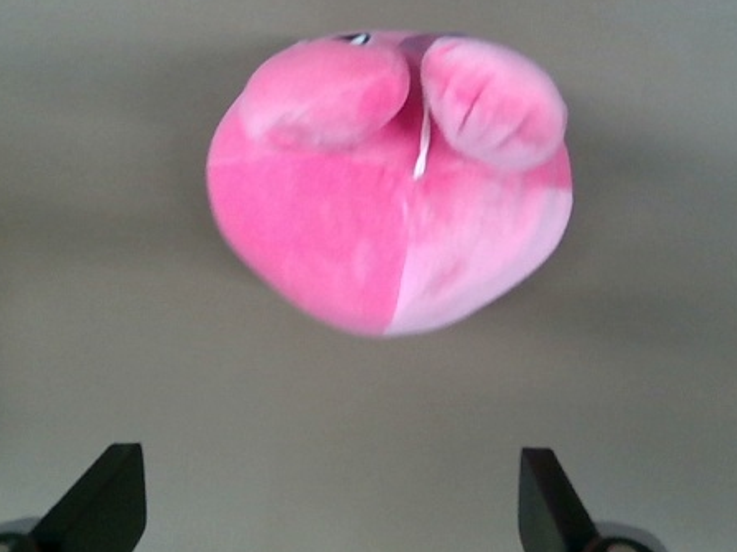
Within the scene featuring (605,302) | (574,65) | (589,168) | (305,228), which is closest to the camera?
(305,228)

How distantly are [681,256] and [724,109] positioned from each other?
0.096m

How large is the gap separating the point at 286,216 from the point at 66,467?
0.333 meters

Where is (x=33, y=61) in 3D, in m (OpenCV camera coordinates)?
(-0.199, -0.127, 0.372)

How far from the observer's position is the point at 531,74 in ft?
0.655

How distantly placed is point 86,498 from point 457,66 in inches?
6.26

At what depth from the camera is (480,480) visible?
1.596 feet

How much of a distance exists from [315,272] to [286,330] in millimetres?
163

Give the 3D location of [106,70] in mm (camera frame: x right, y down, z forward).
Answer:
(-156, -123, 373)

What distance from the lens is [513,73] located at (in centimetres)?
19.8

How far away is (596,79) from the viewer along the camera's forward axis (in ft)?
1.206

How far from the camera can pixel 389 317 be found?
284mm

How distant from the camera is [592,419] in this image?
18.21 inches

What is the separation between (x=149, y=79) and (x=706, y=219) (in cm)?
35.7

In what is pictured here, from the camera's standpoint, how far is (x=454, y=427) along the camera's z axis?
0.468m

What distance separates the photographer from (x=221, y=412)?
468mm

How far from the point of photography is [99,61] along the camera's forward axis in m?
0.371

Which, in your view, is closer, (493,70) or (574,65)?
(493,70)

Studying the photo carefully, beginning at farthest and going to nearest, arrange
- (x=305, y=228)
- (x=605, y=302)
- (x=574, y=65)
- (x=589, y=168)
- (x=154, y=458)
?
(x=154, y=458) → (x=605, y=302) → (x=589, y=168) → (x=574, y=65) → (x=305, y=228)

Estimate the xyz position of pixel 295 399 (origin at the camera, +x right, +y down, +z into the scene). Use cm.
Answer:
(-5.1, 8.7, 46.2)

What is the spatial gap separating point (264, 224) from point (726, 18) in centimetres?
28.9

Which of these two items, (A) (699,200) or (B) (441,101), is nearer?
(B) (441,101)

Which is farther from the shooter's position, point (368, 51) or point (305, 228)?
point (305, 228)
